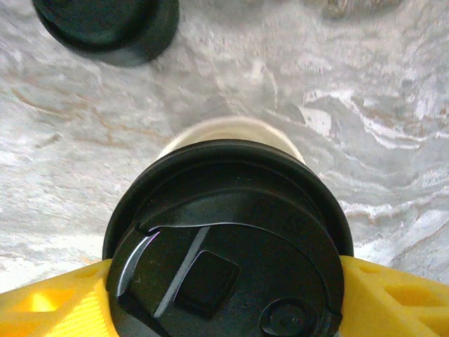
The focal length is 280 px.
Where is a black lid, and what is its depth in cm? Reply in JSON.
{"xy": [226, 236], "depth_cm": 7.8}
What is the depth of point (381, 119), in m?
0.250
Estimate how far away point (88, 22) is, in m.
0.168
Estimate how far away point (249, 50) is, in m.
0.233
